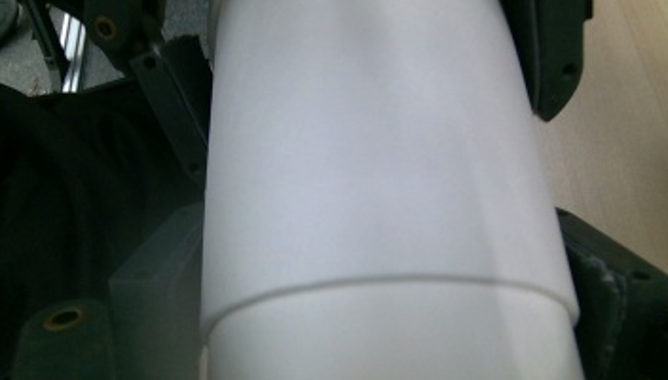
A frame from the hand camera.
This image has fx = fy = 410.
Q1. Give me the difference in range between the spot at pixel (638, 75) and the spot at pixel (264, 137), the first being farther. A rough figure will do.
A1. 10 centimetres behind.

Q2. depth from camera for the spot at pixel (73, 297)
A rough figure will do.
A2. The camera is 20 centimetres from the spot at pixel (73, 297).

Q3. Do you think the spot at pixel (95, 194) or the spot at pixel (538, 261) is closer to the camera?
A3. Looks like the spot at pixel (538, 261).

Q4. How far does the spot at pixel (389, 46) sit from the spot at pixel (638, 75)? A rough figure will do.
A4. Around 16 centimetres, point to point.

Q5. How far is the cup at (374, 190) from where the picture was taken? A rough figure will do.
A5. Depth: 6 centimetres.

Q6. Estimate the distance from the camera to the spot at pixel (293, 170). A rough figure will do.
A6. The camera is 6 centimetres from the spot at pixel (293, 170).

